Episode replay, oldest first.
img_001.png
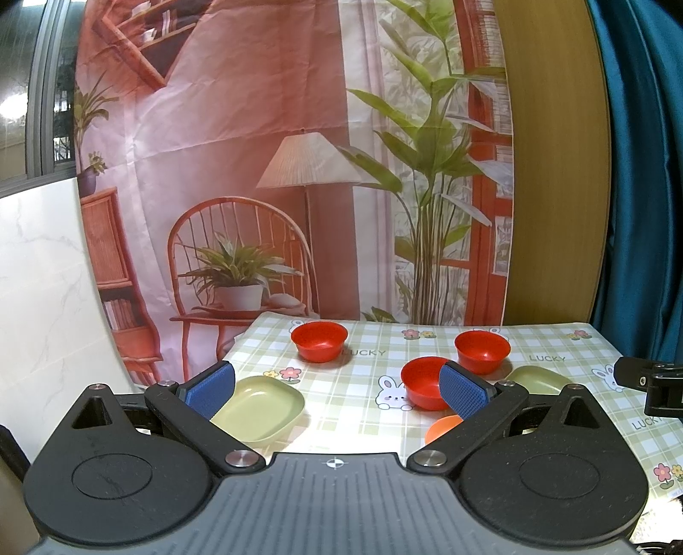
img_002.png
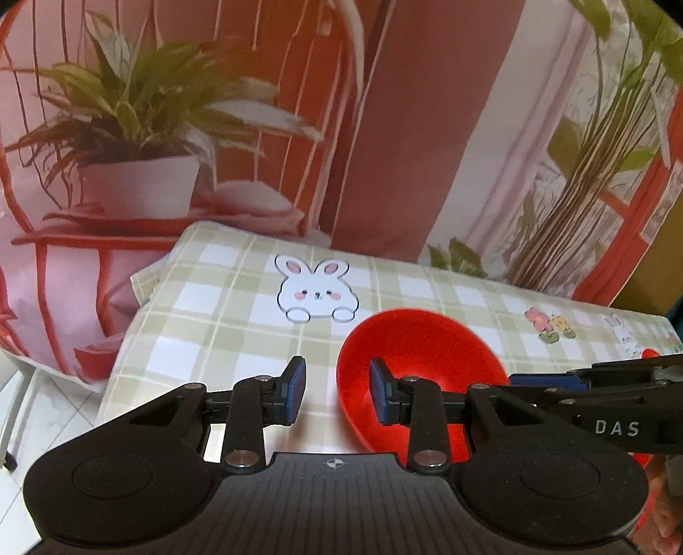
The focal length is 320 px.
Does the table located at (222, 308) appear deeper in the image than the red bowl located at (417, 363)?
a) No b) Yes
b)
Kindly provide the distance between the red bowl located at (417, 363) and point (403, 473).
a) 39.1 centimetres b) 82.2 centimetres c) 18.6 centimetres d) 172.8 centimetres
c)
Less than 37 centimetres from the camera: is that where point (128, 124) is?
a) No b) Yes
b)
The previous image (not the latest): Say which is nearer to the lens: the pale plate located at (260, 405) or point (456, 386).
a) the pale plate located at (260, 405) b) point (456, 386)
b)
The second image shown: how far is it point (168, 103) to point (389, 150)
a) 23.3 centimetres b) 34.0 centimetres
a)
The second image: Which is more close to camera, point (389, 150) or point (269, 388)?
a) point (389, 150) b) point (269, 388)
b)
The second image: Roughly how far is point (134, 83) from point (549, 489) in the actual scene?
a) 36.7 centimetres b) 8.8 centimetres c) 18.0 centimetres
a)
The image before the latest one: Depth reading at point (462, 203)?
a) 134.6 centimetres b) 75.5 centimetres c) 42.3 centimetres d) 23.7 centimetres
b)
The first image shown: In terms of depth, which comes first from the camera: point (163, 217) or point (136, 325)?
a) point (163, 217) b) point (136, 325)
a)
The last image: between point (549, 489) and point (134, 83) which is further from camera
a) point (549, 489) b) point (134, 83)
b)
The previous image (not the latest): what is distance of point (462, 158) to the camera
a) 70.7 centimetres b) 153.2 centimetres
a)
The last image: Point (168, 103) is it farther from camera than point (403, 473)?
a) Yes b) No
a)
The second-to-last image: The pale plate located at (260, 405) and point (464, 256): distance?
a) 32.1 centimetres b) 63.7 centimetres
b)
